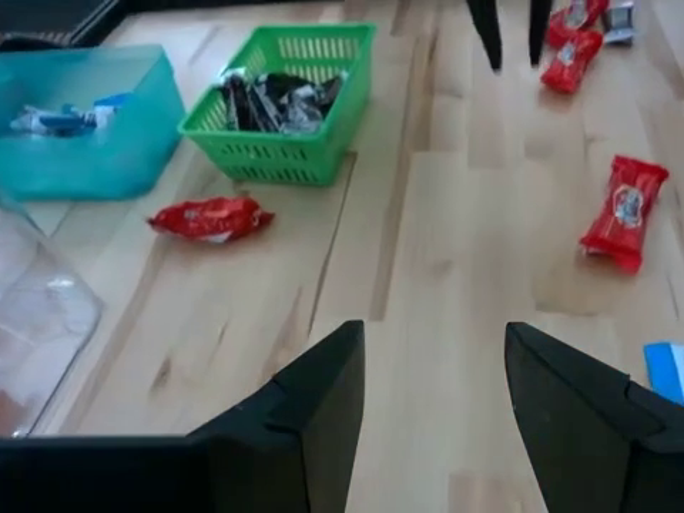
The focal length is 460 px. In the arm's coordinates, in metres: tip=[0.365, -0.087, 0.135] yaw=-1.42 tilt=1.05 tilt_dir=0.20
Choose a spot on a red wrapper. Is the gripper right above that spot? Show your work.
Red wrapper: at (613, 240)
Where the gripper would land: (440, 491)
Error right in the picture ≈ 0.112 m
Error up in the picture ≈ 0.133 m
Picture right, in the arm's axes = (cos(yaw), sin(yaw)) = (cos(-1.42), sin(-1.42)) = (0.150, -0.989)
Picture up, in the arm's axes = (-sin(yaw), cos(yaw)) = (0.989, 0.150)
Move = error right × picture right + error up × picture up = 0.112 × (0.150, -0.989) + 0.133 × (0.989, 0.150) = (0.148, -0.091) m
Target = tip + move = (0.365, -0.087) + (0.148, -0.091) = (0.513, -0.178) m
Distance to move = √(0.148² + (-0.091)²) = 0.174 m
Lined up (within 0.02 m)? 0.174 ≥ 0.02, so no
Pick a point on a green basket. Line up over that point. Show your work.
Green basket: at (307, 50)
Where the gripper would land: (440, 491)
Error right in the picture ≈ -0.097 m
Error up in the picture ≈ 0.349 m
Picture right, in the arm's axes = (cos(yaw), sin(yaw)) = (cos(-1.42), sin(-1.42)) = (0.150, -0.989)
Picture up, in the arm's axes = (-sin(yaw), cos(yaw)) = (0.989, 0.150)
Move = error right × picture right + error up × picture up = -0.097 × (0.150, -0.989) + 0.349 × (0.989, 0.150) = (0.331, 0.148) m
Target = tip + move = (0.365, -0.087) + (0.331, 0.148) = (0.696, 0.061) m
Distance to move = √(0.331² + 0.148²) = 0.363 m
Lined up to begin with (within 0.02 m)? 0.363 ≥ 0.02, so no
